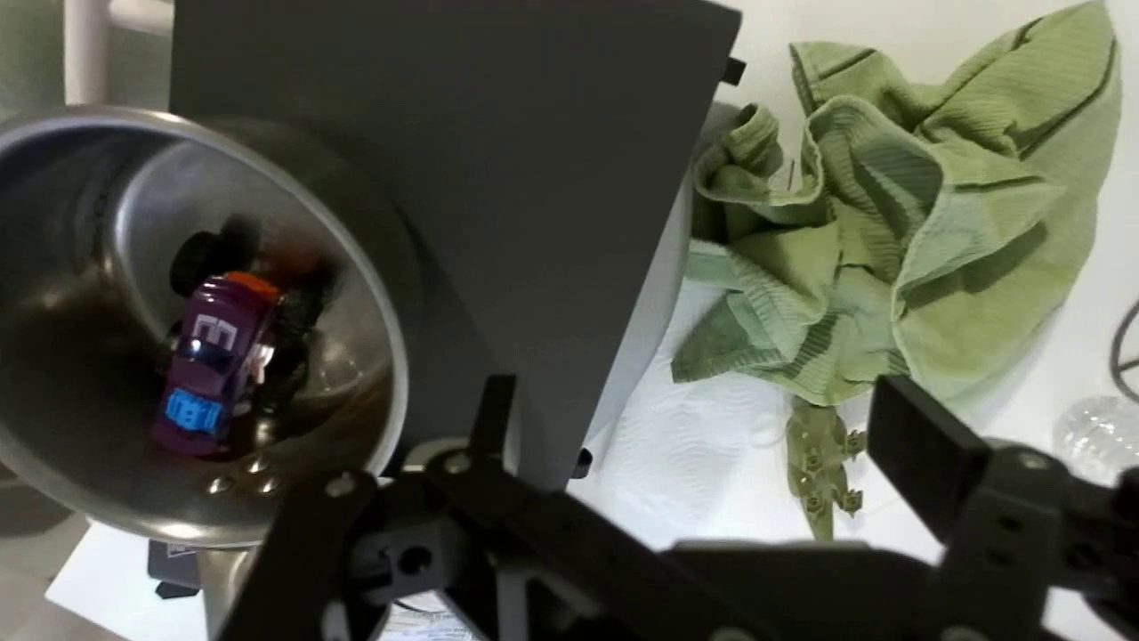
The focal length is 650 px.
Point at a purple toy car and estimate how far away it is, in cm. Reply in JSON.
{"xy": [223, 348], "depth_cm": 24.2}
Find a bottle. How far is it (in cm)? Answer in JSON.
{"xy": [1097, 425], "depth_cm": 52.6}
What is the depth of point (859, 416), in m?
0.529
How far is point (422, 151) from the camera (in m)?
0.258
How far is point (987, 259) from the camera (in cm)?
46.6
